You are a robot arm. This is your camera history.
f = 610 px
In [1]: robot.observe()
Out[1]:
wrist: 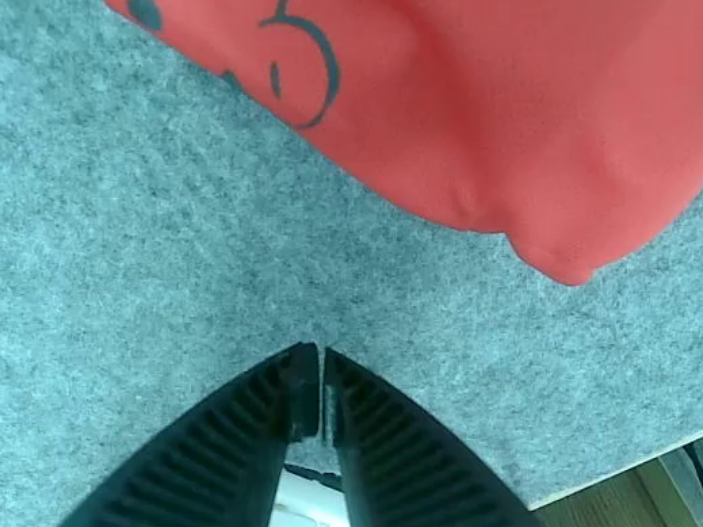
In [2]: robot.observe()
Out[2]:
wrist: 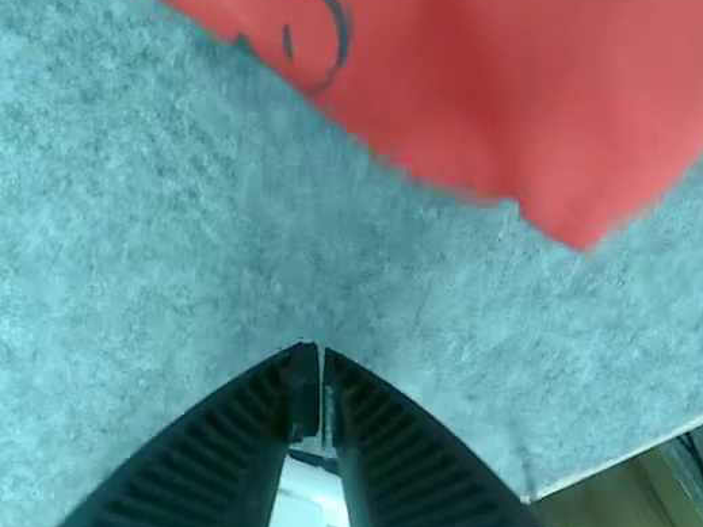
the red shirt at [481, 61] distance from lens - 13.8 cm
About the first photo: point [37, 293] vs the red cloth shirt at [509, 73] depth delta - 10.0 cm
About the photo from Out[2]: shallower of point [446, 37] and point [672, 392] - point [446, 37]
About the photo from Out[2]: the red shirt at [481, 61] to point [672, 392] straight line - 16.8 cm
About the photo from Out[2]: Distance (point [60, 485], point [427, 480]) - 23.2 cm
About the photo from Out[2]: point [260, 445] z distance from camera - 10.3 cm
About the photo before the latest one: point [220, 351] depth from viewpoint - 23.7 cm
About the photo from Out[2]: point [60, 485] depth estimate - 26.9 cm
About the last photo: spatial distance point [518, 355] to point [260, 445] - 15.2 cm
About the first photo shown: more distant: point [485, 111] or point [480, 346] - point [480, 346]
